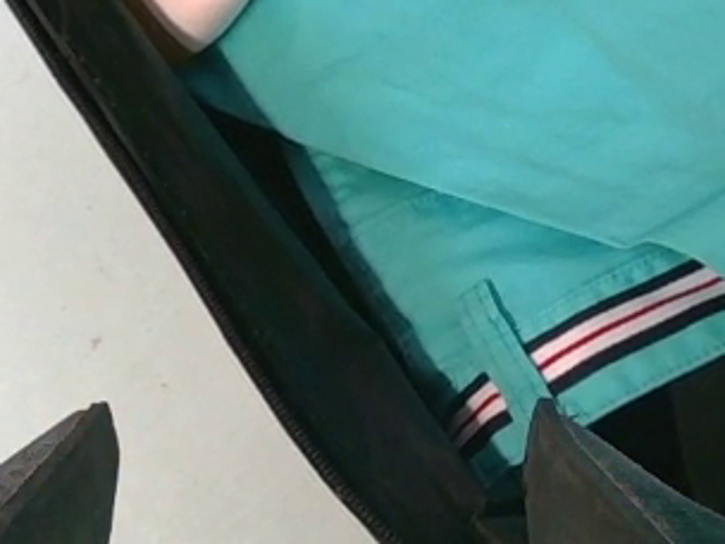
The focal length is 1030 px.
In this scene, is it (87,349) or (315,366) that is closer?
(315,366)

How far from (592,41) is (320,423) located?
0.15 meters

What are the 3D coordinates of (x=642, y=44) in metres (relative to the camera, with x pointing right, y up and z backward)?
(0.084, 0.068, -0.313)

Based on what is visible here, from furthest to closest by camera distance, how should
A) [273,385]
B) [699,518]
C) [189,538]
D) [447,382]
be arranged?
[189,538] → [447,382] → [273,385] → [699,518]

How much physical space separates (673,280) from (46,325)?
9.84 inches

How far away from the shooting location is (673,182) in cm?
28.5

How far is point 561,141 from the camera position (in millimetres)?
313

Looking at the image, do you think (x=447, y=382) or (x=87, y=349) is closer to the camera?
(x=447, y=382)

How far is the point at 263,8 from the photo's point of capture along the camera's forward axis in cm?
39.5

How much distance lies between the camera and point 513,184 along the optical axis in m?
0.32

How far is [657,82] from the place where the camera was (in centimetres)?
30.6

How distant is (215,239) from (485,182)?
85 mm

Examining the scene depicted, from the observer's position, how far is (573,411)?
0.925 ft

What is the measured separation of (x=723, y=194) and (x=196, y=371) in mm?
205

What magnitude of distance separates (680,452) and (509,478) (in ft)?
0.16

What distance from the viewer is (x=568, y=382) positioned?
28.5cm

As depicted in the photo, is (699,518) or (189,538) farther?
(189,538)

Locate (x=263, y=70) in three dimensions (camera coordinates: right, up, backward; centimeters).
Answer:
(-3.8, 7.6, -39.2)

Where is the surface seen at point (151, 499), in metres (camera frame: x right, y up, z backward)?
(-0.078, -0.084, -0.375)

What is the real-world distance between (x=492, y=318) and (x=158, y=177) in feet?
0.36

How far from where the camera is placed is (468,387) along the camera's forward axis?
0.31 metres

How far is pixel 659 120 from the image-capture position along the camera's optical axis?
0.30 meters

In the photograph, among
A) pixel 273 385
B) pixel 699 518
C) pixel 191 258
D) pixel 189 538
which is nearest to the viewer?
pixel 699 518
